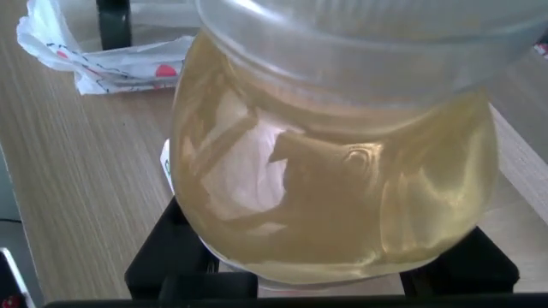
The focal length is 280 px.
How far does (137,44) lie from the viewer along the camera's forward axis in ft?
1.43

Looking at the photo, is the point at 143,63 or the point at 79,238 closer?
the point at 79,238

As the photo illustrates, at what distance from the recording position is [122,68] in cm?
35.4

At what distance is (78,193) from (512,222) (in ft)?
1.72

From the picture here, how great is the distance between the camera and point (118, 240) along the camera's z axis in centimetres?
30.3

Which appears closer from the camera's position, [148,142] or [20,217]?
[20,217]

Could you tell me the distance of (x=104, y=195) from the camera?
0.32 meters

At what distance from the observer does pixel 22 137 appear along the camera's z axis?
0.32m

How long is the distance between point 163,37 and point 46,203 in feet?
0.99

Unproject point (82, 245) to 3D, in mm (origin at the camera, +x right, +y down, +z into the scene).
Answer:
(-198, 95, 289)

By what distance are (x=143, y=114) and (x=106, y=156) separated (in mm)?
79

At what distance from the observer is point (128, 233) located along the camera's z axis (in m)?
0.31

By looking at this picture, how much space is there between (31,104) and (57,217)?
150mm

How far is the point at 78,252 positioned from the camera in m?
0.28

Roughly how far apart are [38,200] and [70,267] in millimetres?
80

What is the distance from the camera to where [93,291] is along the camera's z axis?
10.81 inches

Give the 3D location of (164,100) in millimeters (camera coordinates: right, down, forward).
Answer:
(-160, -78, 413)

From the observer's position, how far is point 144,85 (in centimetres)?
38.5

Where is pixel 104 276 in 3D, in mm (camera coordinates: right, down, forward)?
(-172, 126, 283)

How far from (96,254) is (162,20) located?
0.37m

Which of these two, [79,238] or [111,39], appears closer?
[79,238]
